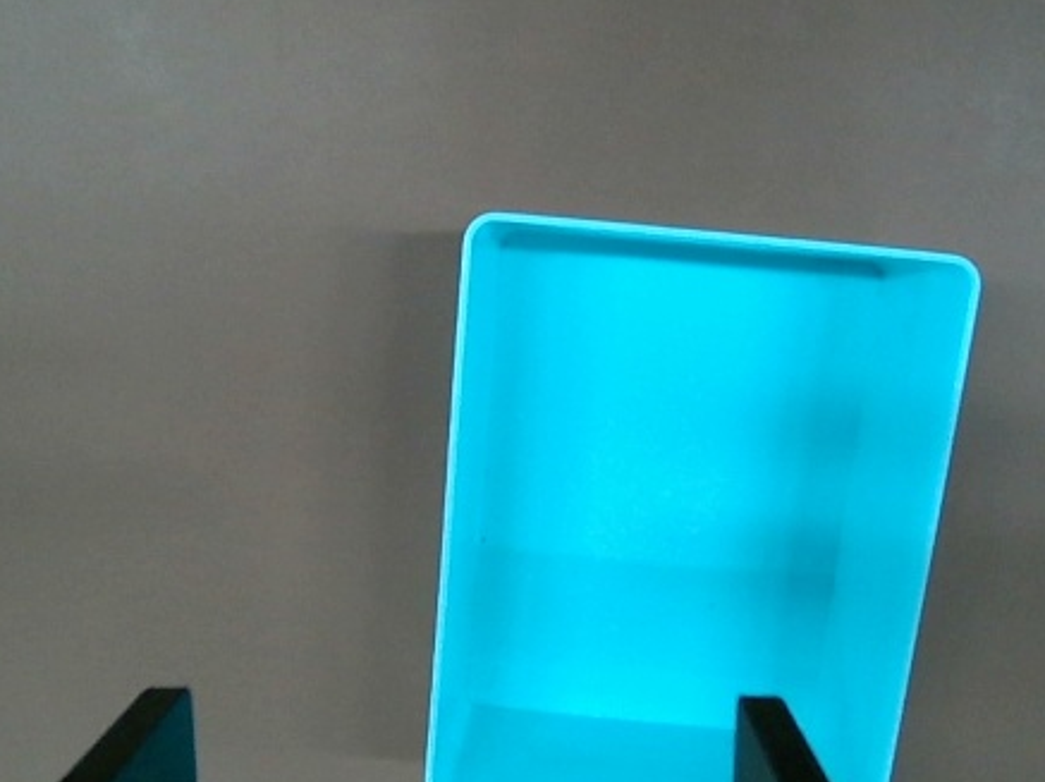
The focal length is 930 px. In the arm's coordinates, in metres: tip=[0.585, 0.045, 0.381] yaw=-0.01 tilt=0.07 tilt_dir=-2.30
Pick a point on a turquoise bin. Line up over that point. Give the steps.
Turquoise bin: at (701, 434)
Where the gripper would land: (538, 371)
Gap right in the image ≈ 0.095 m
Gap up in the image ≈ -0.037 m
Image right, in the arm's axes = (cos(yaw), sin(yaw)) = (cos(-0.01), sin(-0.01)) = (1.000, -0.010)
Image up, in the arm's axes = (-sin(yaw), cos(yaw)) = (0.010, 1.000)
Move = gap right · image right + gap up · image up = 0.095 · (1.000, -0.010) + (-0.037) · (0.010, 1.000) = (0.095, -0.038) m
New position = tip + move = (0.585, 0.045) + (0.095, -0.038) = (0.680, 0.007) m
Length of the move = √(0.095² + (-0.038)²) = 0.102 m
Lined up to begin with (within 0.02 m)? 0.102 ≥ 0.02, so no
